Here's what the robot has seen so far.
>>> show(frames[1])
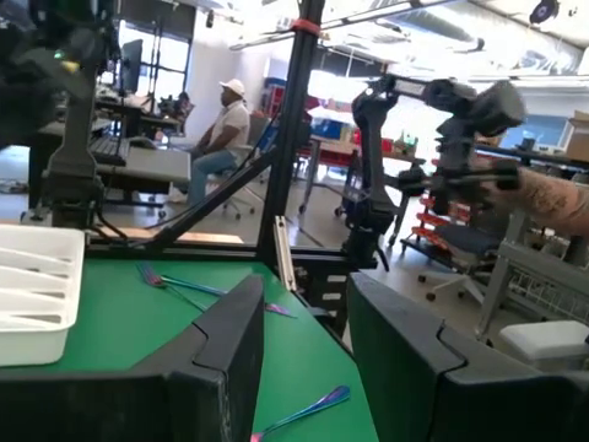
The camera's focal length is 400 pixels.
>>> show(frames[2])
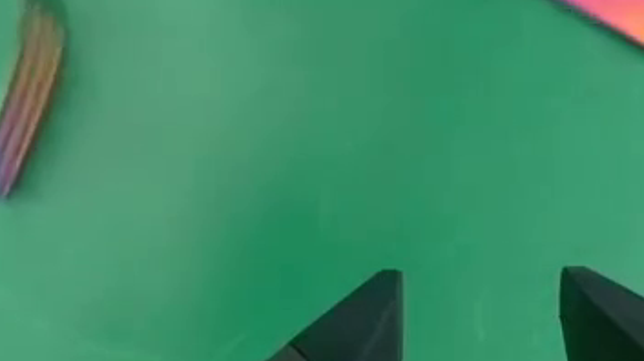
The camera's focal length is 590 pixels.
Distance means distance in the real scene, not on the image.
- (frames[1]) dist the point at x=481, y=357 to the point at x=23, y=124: 45.0 cm.
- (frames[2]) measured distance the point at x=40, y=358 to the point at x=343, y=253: 8.2 cm.
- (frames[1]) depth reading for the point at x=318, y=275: 86.9 cm.
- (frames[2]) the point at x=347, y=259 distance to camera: 17.4 cm.
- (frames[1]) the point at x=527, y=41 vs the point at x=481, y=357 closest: The point at x=481, y=357.
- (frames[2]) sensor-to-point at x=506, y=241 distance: 18.0 cm.
